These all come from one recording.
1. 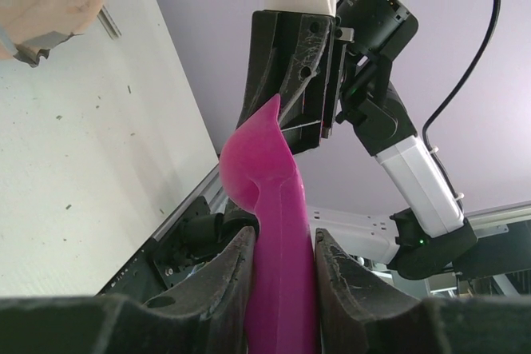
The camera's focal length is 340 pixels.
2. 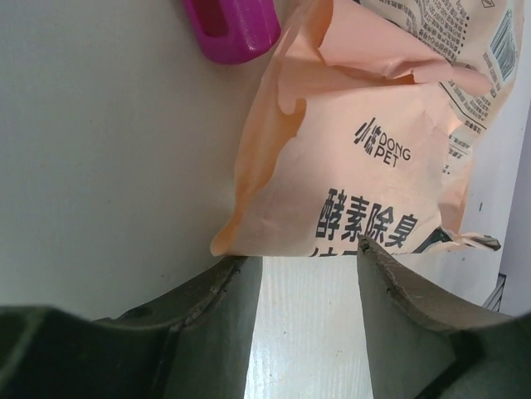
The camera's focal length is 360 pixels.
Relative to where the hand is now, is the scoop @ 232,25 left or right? left
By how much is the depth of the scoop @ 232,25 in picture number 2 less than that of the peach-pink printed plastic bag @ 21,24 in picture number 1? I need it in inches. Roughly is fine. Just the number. 3
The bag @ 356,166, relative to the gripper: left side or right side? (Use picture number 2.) right
